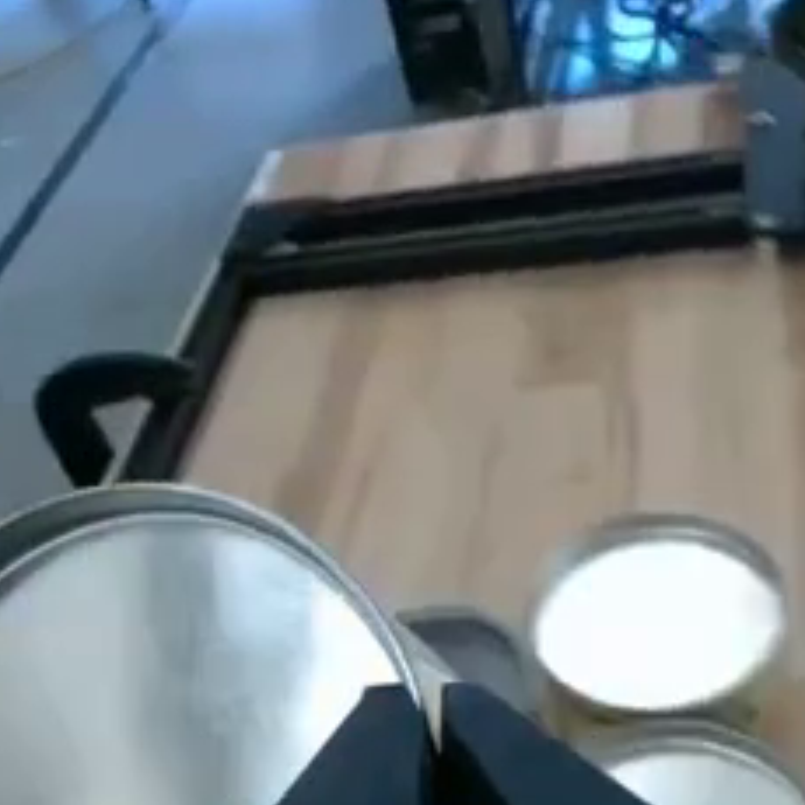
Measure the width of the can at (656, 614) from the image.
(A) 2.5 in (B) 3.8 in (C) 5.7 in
(A)
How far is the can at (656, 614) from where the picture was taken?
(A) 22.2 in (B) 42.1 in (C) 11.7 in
(C)
